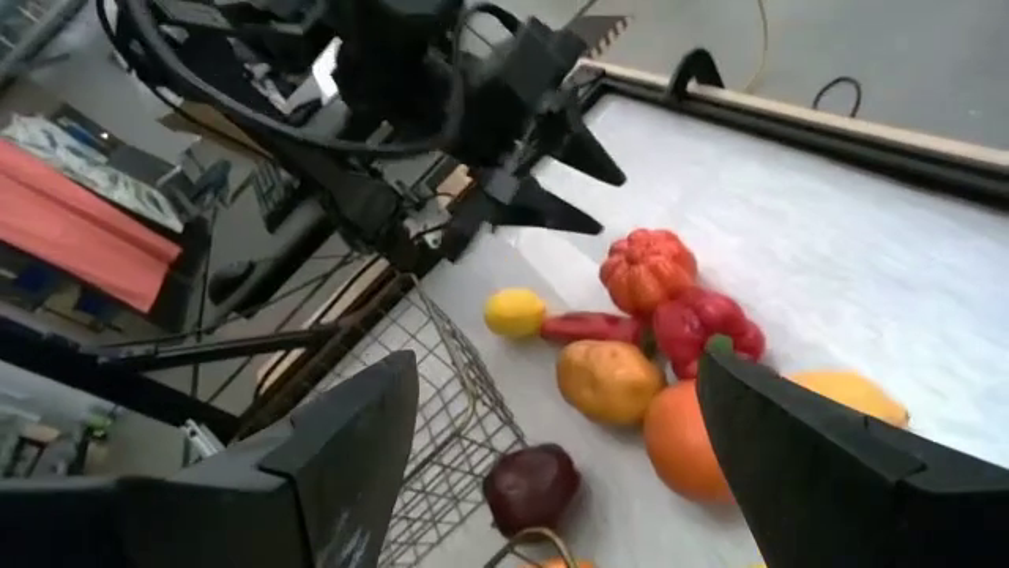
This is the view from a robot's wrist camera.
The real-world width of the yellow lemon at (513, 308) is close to 0.06 m.
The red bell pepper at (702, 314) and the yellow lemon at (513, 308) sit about 0.21 m from each other.
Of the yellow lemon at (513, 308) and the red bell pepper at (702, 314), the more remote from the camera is the yellow lemon.
